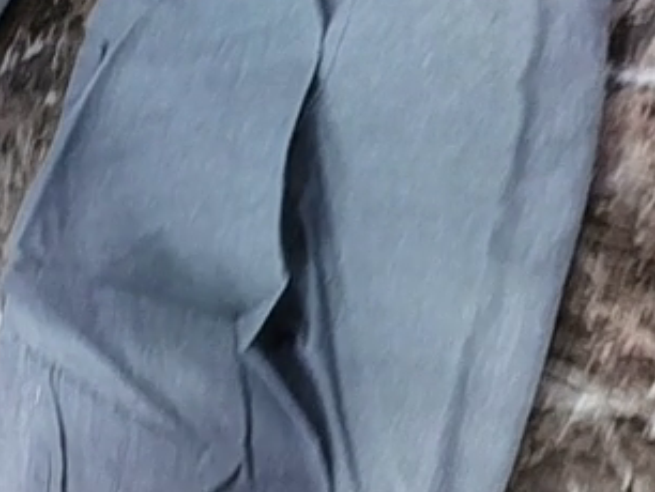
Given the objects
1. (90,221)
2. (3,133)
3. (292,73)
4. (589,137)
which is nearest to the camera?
(589,137)

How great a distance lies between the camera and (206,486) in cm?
23.6

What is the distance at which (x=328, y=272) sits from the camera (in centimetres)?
21.3

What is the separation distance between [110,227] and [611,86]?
0.597ft

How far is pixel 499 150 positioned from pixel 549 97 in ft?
0.062

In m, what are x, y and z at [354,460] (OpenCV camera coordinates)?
(0.007, 0.061, 0.203)

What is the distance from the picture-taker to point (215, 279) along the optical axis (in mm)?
235

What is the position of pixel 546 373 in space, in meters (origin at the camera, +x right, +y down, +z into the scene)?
(0.058, 0.035, 0.188)

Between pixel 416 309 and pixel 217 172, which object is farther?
pixel 217 172

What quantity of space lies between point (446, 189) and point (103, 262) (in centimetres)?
14.1

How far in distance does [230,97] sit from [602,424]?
154 millimetres

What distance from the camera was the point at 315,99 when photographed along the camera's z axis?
0.719 feet

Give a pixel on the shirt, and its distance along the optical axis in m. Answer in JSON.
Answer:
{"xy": [364, 88], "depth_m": 0.210}

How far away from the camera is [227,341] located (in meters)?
0.236

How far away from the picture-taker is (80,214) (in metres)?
0.283

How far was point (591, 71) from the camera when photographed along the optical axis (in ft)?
0.581

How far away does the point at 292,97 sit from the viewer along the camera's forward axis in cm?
22.2

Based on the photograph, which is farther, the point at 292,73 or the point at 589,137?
the point at 292,73
